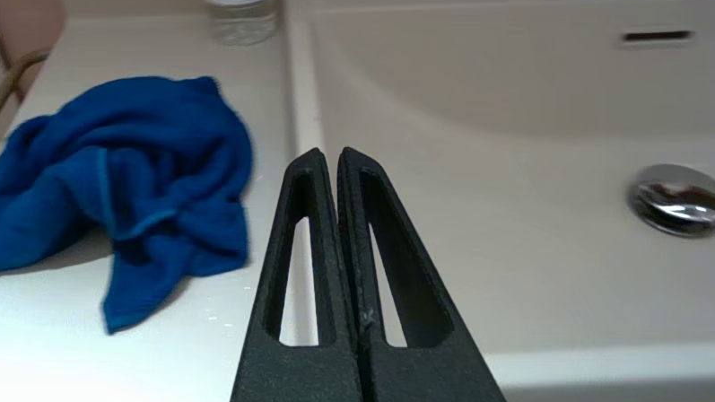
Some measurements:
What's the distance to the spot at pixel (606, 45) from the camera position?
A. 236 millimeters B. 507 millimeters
B
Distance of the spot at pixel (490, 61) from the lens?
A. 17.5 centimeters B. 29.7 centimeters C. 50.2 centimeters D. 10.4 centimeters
C
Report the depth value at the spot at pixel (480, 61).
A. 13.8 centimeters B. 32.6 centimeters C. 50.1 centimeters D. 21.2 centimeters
C
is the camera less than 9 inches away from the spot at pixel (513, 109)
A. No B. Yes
A
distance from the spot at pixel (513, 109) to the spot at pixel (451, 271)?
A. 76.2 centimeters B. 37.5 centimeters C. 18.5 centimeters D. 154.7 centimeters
C
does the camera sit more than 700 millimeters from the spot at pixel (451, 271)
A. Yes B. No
B
